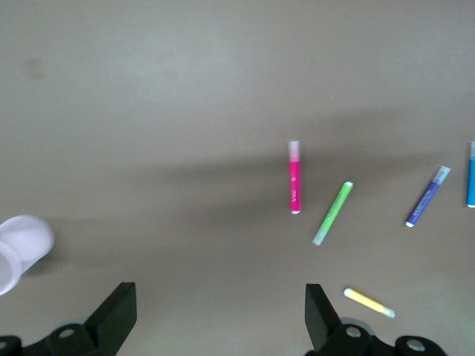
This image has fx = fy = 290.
Seen from the camera, would moving rightward make the gripper's sideways miss of the pink marker near column 294, row 150 worse?
Answer: No.
Seen from the camera, in which direction would pushing the pink marker near column 294, row 150 sideways never bring it nearer to the cup near column 27, row 237: left or right?
Answer: Right.
Gripper yanks the cup near column 27, row 237 sideways, camera view: which way does it go, left or right?
Answer: Right.
If this photo were rotated 180 degrees, which would then sit nearer the bottom edge, the cup near column 27, row 237 or the pink marker near column 294, row 150?
Answer: The pink marker.
